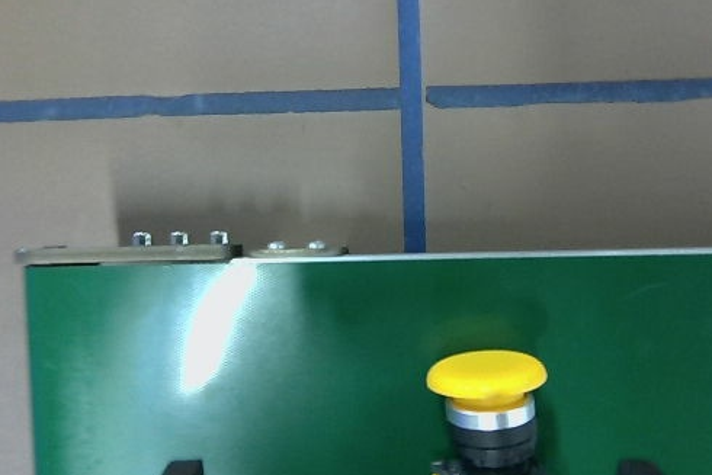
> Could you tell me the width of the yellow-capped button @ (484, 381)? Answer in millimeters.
That'd be about 21 millimeters.
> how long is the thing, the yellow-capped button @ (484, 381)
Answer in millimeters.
41 millimeters end to end.
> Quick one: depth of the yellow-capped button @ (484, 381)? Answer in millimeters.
Roughly 234 millimeters.
